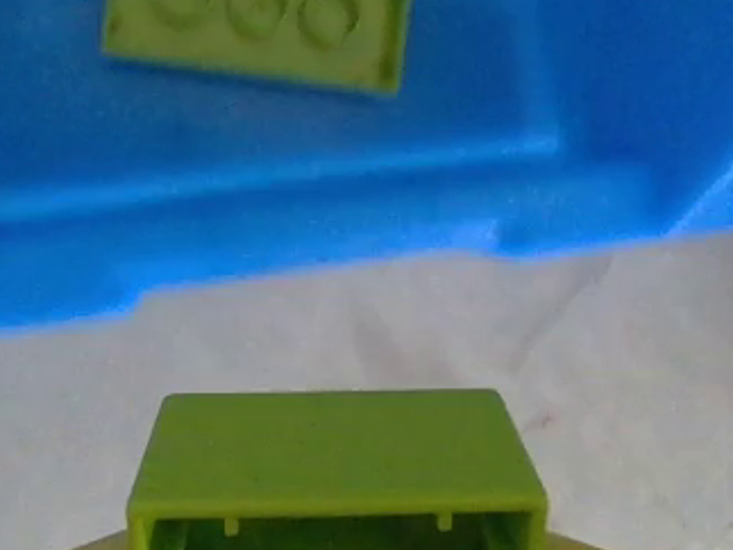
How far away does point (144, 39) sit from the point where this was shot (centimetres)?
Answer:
~18.9 cm
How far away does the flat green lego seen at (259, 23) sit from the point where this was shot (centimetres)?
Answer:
~19.2 cm
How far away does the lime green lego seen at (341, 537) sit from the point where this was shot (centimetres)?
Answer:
~8.1 cm
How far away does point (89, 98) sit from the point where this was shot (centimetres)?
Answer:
~19.2 cm
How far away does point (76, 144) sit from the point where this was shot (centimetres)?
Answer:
~19.3 cm
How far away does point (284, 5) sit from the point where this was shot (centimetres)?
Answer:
~19.2 cm
